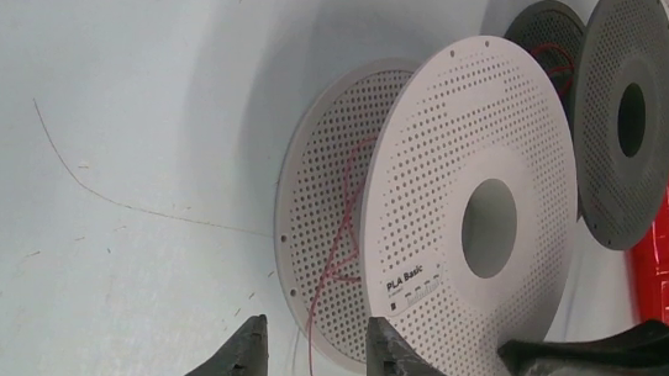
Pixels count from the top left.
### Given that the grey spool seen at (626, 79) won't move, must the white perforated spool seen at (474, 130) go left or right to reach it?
right

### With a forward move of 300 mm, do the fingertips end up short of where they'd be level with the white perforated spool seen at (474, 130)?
no

